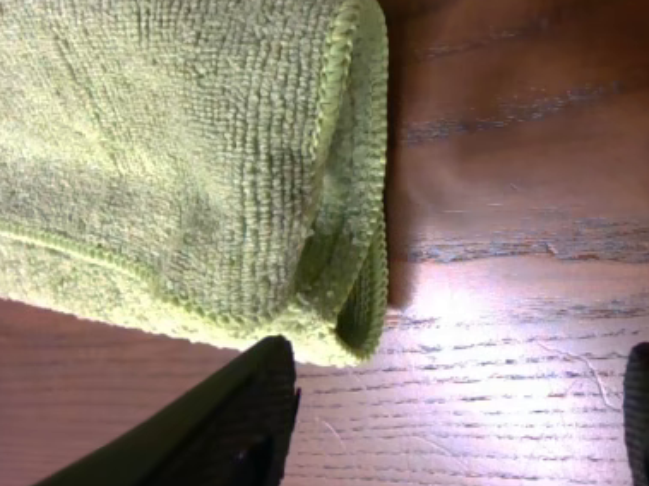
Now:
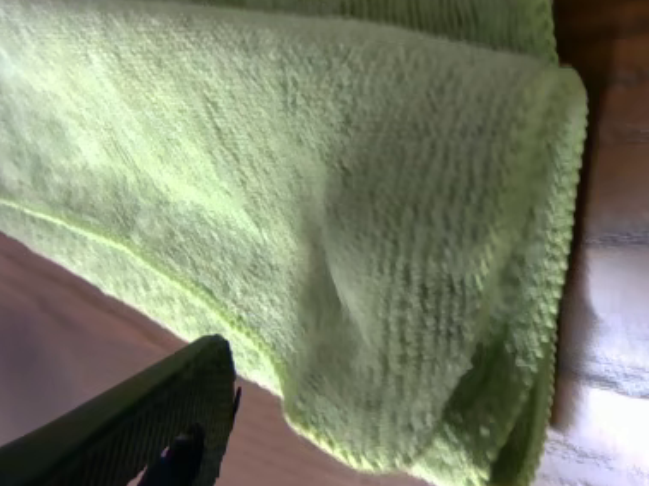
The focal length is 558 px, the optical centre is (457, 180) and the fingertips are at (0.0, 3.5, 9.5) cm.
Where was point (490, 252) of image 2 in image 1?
[318, 125]
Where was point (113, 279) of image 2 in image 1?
out of view
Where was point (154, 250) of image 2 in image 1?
out of view
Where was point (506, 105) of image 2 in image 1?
[321, 13]
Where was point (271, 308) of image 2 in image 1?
[132, 228]
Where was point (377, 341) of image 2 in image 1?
[234, 204]
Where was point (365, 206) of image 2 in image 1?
[218, 98]
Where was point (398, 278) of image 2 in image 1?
[248, 148]
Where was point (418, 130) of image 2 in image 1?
[256, 36]
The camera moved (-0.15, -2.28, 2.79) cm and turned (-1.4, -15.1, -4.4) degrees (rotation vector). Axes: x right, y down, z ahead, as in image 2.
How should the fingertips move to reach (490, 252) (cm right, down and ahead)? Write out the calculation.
Same point in image 1: (318, 125)
Lens distortion: small
With the camera's turn undone = (318, 125) rotated by (1.4, 15.1, 4.4) degrees = (473, 108)
Disparity in y = 108 - 252 = -144 px
Pixels from centre = 108 - 180 = -72 px
Depth = (focal length * move down - pixels from centre * move ahead) / disparity = (558 * (-2.28) - (-72) * 2.79) / (-144) = (-1272.24 - (-200.88)) / (-144) = -1071.36 / (-144) = 7.4 cm
Right of the camera = (x - centre x) * depth / focal length = (490 - 457) * 7.4 / 558 = 0.4 cm
Down from the camera = (y - centre y) * depth / focal length = (252 - 180) * 7.4 / 558 = 1.0 cm
Offset = (right, down, depth) - fingertips = (0.4, 1.0, 7.4) - (0.0, 3.5, 9.5) = (0.4, -2.5, -2.1) cm
Between the fingers? no
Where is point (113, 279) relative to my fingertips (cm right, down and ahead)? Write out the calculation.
Same point in image 1: out of view, so can't triangulate
Depth ~ 17.0 cm
Right of the camera = (x - centre x) * depth / focal length = (113 - 457) * 17.0 / 558 = -10.5 cm
Down from the camera = (y - centre y) * depth / focal length = (279 - 180) * 17.0 / 558 = 3.0 cm
Offset = (right, down, depth) - fingertips = (-10.5, 3.0, 17.0) - (0.0, 3.5, 9.5) = (-10.5, -0.5, 7.5) cm
Between the fingers? no
